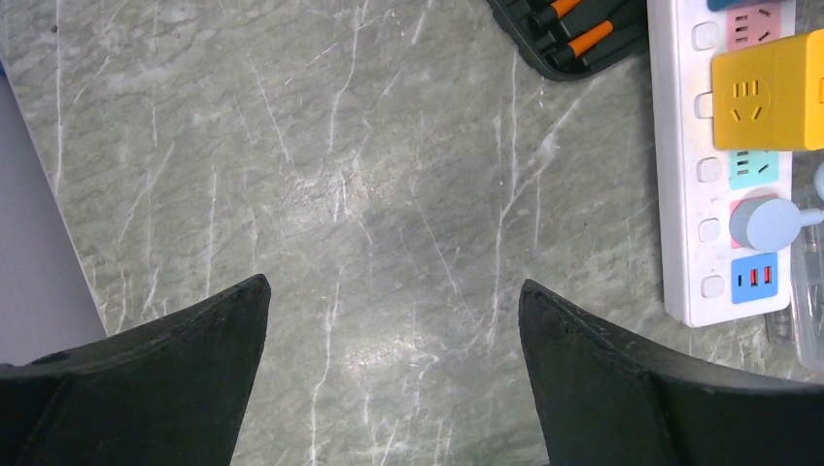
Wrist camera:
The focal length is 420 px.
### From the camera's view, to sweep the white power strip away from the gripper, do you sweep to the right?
Yes

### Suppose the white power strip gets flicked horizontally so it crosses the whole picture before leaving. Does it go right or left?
Left

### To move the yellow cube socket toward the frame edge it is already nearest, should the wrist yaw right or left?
Left

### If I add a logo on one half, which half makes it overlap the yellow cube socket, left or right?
Right

